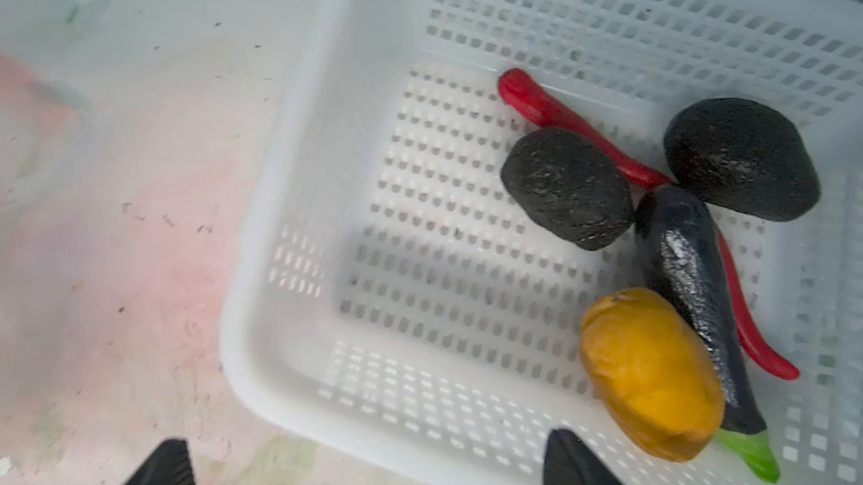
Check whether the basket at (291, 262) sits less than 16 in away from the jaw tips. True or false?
True.
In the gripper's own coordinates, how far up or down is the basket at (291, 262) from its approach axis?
Down 2.7 in.
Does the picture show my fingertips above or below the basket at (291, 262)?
Below.
